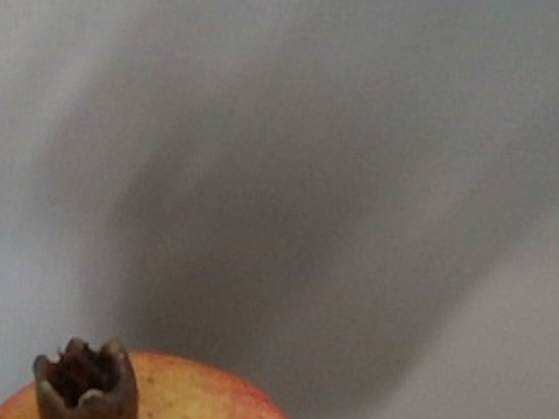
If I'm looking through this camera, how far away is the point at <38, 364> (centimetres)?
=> 13 cm
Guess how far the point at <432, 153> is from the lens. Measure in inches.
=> 8 in
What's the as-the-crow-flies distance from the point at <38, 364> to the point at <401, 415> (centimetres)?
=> 11 cm
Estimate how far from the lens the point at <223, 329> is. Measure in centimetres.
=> 20 cm
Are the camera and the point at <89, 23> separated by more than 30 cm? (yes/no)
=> no
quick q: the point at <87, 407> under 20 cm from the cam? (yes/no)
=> yes
